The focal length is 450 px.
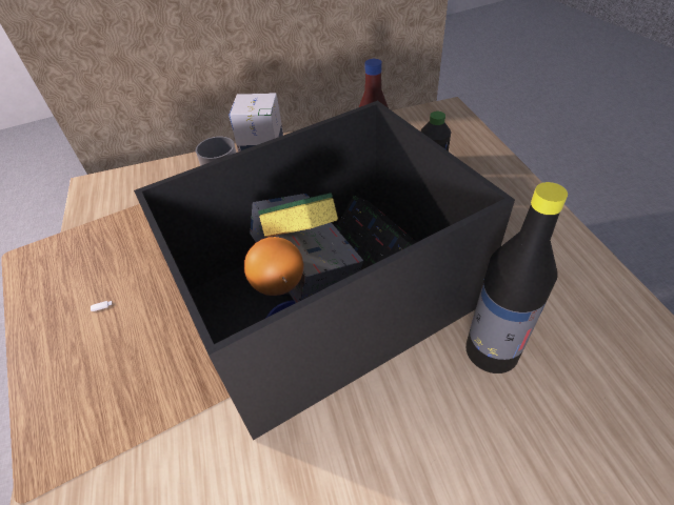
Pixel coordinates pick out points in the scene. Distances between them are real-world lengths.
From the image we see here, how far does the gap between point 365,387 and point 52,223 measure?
199.2 cm

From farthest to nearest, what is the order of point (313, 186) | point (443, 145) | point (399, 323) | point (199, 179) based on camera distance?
point (443, 145)
point (313, 186)
point (199, 179)
point (399, 323)

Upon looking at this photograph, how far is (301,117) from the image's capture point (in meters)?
1.23

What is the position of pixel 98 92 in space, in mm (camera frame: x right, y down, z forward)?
(-546, -368, 1034)

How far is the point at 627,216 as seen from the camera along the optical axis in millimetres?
1886

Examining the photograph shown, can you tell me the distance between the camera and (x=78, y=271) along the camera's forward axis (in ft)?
2.69

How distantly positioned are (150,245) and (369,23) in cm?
73.8

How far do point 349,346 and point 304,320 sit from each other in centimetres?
11.2

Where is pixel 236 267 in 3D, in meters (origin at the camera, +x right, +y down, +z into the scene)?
(-0.177, 0.027, 0.796)

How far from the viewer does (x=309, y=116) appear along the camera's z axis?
1230 mm

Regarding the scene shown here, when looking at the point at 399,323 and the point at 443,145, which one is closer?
the point at 399,323

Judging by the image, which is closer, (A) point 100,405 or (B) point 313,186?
(A) point 100,405

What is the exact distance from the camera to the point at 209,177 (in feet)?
2.14

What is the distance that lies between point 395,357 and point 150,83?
0.85m

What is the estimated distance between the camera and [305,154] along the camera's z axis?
71.9 centimetres

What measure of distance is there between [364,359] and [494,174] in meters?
0.53

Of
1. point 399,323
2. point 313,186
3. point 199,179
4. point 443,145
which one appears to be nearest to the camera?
point 399,323

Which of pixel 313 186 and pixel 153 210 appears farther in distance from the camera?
pixel 313 186

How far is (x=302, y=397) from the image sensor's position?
59.1 cm

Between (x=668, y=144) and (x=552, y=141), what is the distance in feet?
1.76

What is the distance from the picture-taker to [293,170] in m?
0.73

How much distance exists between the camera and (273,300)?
0.74m

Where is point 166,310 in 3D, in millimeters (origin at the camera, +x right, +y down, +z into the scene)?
(-281, 97, 747)
